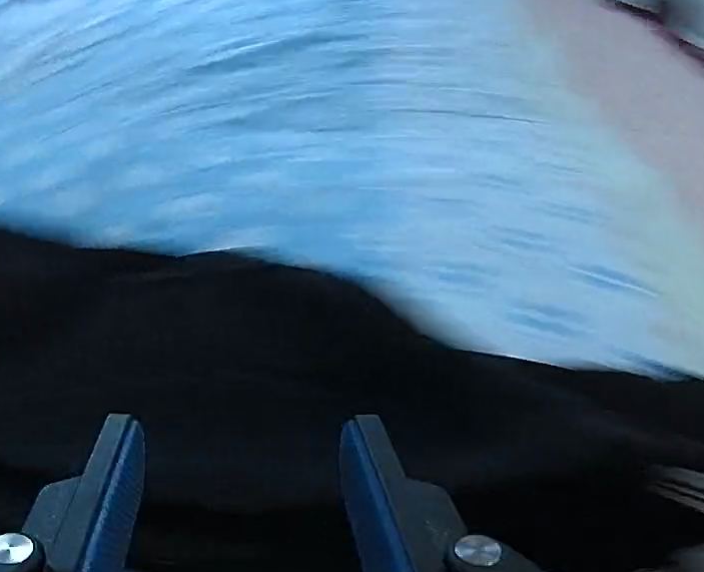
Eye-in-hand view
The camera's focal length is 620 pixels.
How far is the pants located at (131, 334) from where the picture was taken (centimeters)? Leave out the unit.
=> 29.9
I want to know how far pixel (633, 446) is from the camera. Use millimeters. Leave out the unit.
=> 197
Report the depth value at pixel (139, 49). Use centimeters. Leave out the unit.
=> 61.4
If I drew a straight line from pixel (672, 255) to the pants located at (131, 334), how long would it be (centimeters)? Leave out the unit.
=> 31.6
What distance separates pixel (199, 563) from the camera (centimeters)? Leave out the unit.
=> 22.3
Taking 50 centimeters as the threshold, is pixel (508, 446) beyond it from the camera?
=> no
